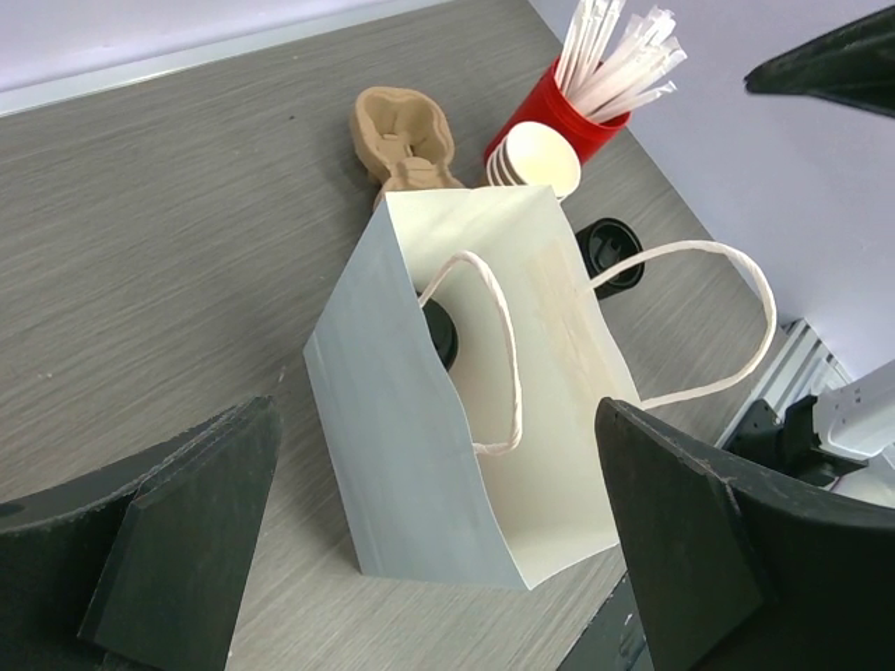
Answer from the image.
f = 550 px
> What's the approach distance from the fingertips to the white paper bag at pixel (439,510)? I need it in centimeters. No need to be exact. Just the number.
4
